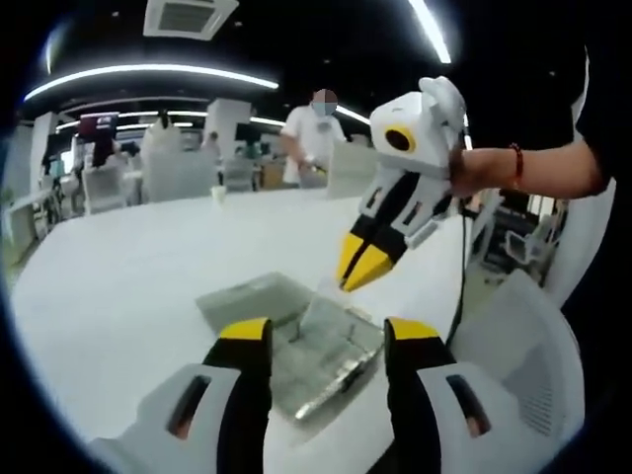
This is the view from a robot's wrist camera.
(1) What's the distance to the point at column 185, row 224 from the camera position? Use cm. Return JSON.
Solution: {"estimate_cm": 59.9}
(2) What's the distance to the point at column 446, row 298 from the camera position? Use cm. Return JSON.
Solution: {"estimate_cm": 39.2}
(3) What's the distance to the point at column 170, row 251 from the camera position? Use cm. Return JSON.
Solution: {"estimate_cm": 42.8}
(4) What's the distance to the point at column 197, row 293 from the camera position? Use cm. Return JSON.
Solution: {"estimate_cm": 31.6}
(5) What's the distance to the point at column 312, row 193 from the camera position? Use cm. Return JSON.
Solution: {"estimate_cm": 143.2}
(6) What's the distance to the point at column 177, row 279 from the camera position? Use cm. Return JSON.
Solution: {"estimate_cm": 33.6}
